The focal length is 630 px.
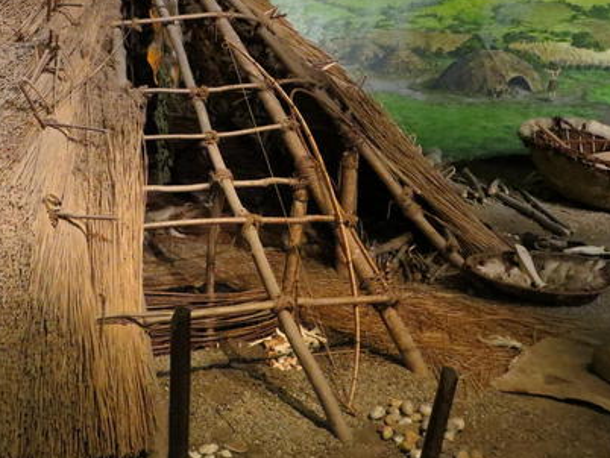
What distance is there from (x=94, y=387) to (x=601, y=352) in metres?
2.19

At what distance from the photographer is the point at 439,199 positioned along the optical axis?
3803 mm

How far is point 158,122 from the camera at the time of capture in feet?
15.7

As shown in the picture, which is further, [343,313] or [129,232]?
[343,313]

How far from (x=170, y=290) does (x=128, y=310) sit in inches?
56.7

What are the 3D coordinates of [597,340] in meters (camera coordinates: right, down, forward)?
(1.43, 0.54, 3.30)

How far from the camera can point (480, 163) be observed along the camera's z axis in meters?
6.81

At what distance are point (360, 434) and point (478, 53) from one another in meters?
5.48

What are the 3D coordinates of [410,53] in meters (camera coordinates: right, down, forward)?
(1.18, -1.98, 7.14)

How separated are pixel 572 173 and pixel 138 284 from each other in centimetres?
414

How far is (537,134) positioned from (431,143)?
161 cm

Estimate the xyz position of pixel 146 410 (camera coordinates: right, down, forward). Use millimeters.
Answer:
(-545, 620, 2170)

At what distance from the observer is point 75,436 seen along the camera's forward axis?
6.59 ft

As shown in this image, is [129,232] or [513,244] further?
[513,244]

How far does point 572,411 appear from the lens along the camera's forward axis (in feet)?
9.04

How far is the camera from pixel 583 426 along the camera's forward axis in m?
2.66

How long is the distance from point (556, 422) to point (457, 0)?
530 cm

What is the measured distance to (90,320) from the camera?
6.89ft

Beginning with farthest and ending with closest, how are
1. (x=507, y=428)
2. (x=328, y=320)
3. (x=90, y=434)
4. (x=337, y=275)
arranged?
(x=337, y=275)
(x=328, y=320)
(x=507, y=428)
(x=90, y=434)

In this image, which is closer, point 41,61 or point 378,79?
point 41,61

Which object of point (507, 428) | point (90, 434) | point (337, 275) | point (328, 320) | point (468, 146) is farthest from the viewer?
point (468, 146)

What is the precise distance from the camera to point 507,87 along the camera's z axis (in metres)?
6.99

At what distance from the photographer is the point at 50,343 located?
2.00 metres
